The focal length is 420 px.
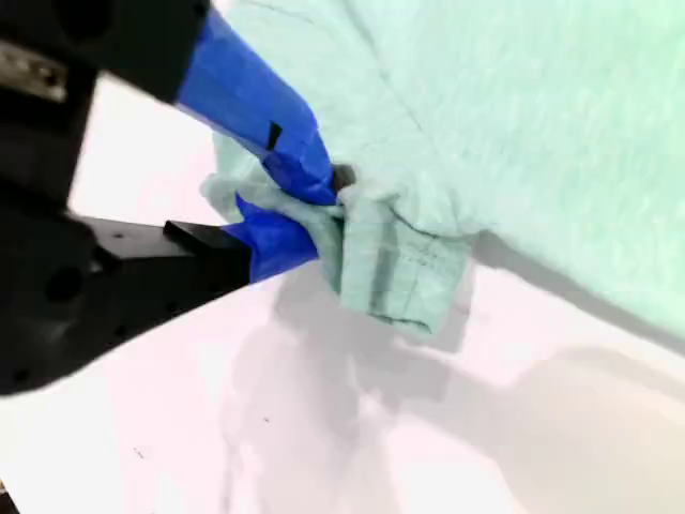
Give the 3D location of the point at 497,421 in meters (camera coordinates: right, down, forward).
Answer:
(0.030, 0.032, 0.084)

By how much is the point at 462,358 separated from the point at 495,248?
0.024 metres

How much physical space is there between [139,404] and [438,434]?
0.400ft

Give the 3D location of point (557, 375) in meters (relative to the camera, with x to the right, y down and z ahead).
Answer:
(0.039, 0.021, 0.078)

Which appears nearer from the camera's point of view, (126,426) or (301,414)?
(301,414)

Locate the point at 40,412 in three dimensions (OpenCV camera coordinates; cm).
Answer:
(-14.5, 7.1, 19.7)

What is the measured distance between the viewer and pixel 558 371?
0.256ft

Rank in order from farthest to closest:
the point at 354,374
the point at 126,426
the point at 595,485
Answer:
the point at 126,426 > the point at 354,374 > the point at 595,485

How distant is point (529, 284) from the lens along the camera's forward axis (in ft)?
0.267

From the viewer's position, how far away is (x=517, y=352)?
0.270ft

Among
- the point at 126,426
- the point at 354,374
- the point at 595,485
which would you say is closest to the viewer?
the point at 595,485

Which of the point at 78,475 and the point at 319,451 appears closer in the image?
the point at 319,451

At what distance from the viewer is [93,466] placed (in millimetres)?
174

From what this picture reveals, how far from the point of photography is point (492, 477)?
84 millimetres

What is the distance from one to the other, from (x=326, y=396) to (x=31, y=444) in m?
0.178

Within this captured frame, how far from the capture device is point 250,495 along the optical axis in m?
0.124

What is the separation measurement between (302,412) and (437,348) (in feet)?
0.146

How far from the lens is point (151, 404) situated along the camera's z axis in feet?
0.511

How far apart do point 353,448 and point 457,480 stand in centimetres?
2.7

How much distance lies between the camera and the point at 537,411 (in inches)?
3.13

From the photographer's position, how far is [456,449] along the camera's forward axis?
88 millimetres

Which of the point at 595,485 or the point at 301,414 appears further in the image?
the point at 301,414

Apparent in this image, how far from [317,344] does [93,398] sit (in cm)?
12.4
